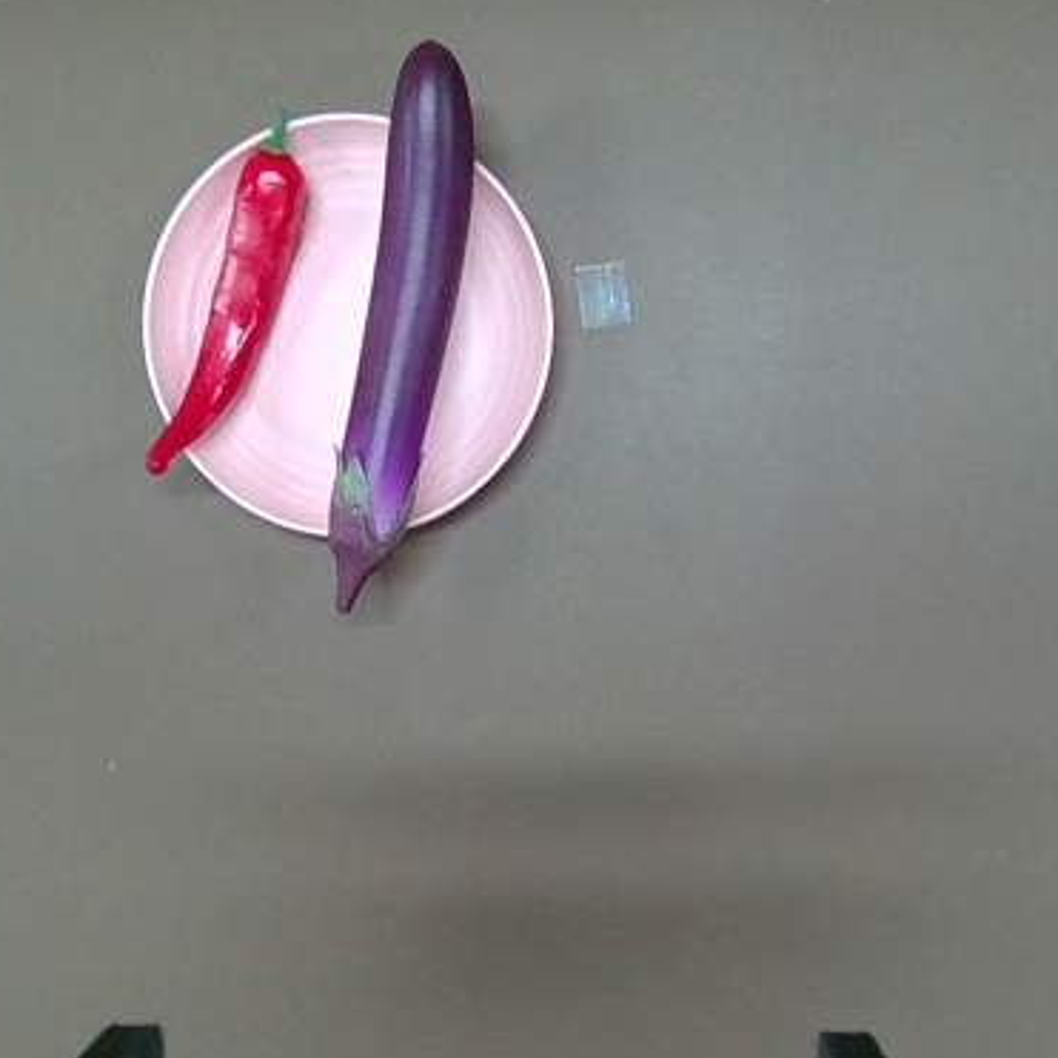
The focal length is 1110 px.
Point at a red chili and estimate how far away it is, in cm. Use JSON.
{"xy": [266, 195], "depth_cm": 51.4}
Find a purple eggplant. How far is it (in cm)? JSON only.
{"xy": [426, 206], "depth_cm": 48.3}
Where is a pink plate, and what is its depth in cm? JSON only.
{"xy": [266, 452], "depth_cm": 55.1}
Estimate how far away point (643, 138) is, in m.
0.530
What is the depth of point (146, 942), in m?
0.589
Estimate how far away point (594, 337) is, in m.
0.541
